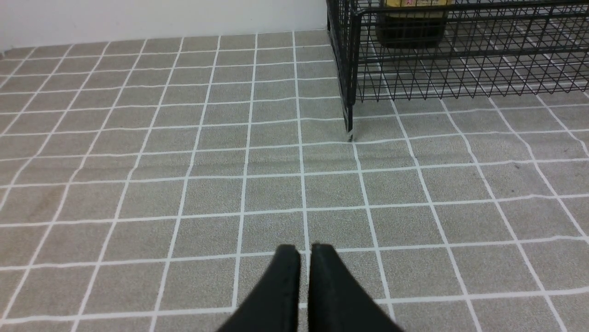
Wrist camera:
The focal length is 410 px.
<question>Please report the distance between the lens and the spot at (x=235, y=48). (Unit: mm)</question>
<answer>531 millimetres</answer>
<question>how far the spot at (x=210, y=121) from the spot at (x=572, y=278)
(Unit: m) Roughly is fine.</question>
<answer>0.32 metres</answer>
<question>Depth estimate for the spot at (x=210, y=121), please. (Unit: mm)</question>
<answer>407 millimetres</answer>
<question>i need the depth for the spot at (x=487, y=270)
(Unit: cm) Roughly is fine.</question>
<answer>27 centimetres</answer>
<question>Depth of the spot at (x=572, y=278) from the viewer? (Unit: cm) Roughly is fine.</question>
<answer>27 centimetres</answer>
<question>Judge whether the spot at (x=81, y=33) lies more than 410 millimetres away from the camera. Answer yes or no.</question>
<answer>yes</answer>
